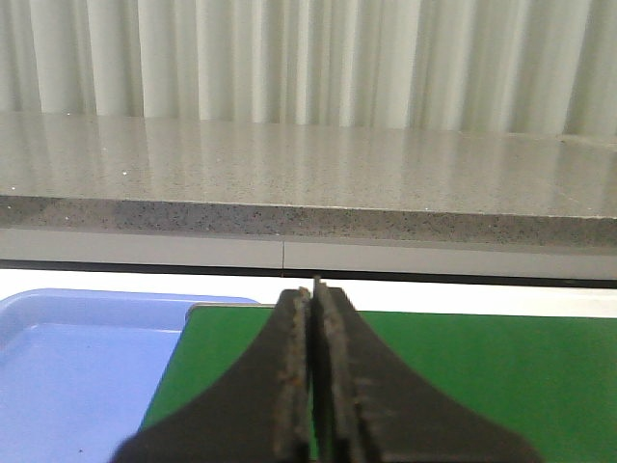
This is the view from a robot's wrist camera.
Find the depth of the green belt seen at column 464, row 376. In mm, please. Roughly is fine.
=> ~318 millimetres.
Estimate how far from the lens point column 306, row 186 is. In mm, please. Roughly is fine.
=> ~628 millimetres.
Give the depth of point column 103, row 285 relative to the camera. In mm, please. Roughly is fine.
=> ~552 millimetres.
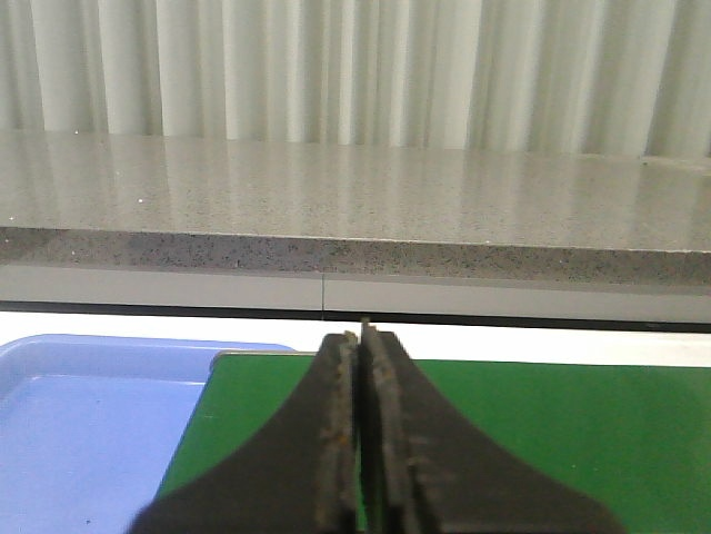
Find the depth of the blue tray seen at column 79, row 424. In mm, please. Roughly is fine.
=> ~410 millimetres.
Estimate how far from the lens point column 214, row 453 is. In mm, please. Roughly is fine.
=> ~297 millimetres.
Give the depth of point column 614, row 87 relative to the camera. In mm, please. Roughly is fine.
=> ~1021 millimetres.
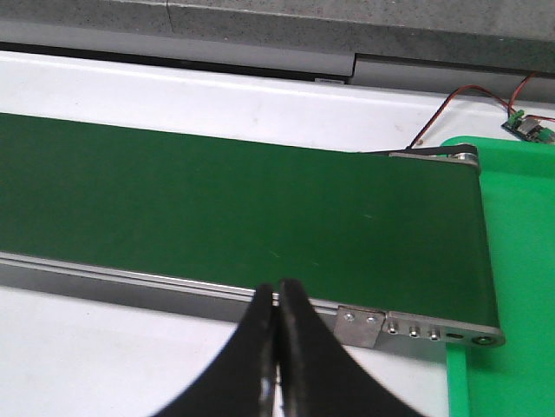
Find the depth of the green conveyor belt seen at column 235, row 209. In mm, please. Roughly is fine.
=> ~352 millimetres.
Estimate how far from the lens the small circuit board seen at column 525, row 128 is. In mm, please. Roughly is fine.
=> ~486 millimetres.
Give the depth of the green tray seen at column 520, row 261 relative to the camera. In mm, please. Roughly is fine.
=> ~394 millimetres.
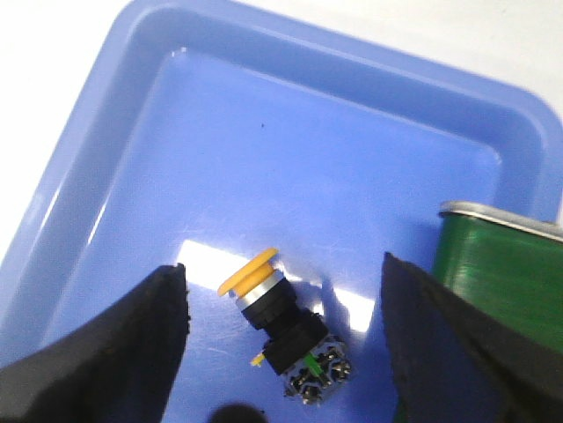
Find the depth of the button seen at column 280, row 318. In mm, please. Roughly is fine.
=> ~213 millimetres.
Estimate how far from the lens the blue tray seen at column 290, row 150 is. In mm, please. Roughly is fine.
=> ~262 millimetres.
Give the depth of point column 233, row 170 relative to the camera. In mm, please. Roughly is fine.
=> ~261 millimetres.
